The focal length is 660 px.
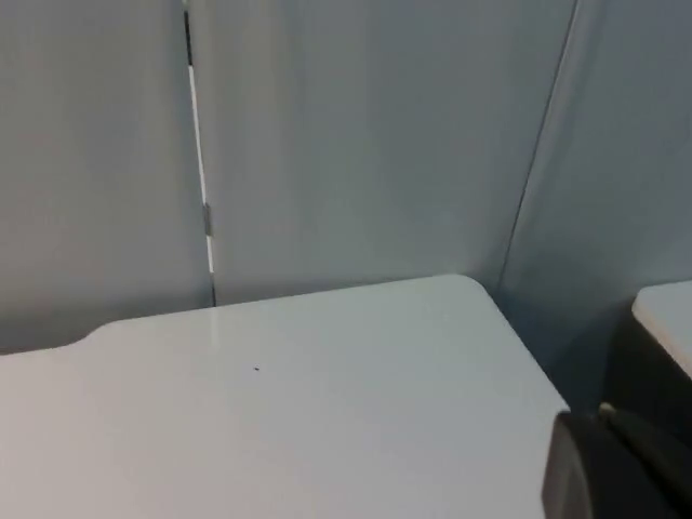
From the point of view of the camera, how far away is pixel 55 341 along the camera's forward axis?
83.5 cm

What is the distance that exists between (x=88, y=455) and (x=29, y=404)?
0.099 meters

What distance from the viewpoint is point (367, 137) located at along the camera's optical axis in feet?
2.465

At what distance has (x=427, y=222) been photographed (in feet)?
2.798

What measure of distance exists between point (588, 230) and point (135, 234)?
600mm

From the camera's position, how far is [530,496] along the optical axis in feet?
2.140

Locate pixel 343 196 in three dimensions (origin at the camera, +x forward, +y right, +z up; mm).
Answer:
(796, -2, 100)

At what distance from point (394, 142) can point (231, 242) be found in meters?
0.229

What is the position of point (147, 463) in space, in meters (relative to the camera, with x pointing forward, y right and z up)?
(0.656, -0.195, -0.183)

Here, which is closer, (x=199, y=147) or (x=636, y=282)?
(x=199, y=147)

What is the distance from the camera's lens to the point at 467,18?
68.7 cm

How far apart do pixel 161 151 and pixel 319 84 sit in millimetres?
182

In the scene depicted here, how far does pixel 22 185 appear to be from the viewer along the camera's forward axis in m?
0.693

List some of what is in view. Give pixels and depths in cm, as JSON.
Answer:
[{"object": "grey partition wall", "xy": [357, 142], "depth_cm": 75.2}]

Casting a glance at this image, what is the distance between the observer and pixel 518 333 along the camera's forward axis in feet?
3.395

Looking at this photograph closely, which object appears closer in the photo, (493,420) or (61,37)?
(61,37)

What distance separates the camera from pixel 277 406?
28.40 inches

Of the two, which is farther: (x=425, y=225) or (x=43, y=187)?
(x=425, y=225)
